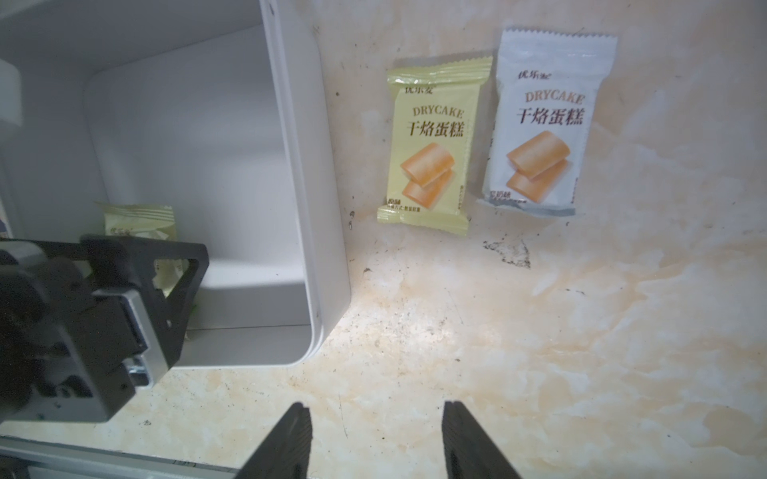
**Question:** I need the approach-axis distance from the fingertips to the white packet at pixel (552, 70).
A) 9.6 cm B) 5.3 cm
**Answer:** A) 9.6 cm

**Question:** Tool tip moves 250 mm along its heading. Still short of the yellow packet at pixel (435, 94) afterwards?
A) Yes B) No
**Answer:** B) No

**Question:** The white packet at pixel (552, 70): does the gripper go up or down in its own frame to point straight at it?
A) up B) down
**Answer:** A) up

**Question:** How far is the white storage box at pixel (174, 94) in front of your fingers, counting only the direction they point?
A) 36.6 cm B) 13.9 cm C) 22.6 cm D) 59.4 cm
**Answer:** B) 13.9 cm

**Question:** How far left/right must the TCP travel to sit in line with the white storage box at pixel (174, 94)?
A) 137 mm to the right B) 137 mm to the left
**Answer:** B) 137 mm to the left

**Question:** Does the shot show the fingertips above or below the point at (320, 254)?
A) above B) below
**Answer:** B) below

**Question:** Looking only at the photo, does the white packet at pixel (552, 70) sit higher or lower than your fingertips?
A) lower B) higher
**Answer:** B) higher

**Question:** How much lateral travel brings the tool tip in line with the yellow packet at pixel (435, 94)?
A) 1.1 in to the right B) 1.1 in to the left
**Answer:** A) 1.1 in to the right

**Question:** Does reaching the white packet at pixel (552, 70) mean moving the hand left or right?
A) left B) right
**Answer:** B) right

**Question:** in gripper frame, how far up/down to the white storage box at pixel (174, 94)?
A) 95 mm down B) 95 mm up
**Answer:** B) 95 mm up

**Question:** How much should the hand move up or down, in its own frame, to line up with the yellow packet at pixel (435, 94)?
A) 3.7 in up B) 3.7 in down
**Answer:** A) 3.7 in up

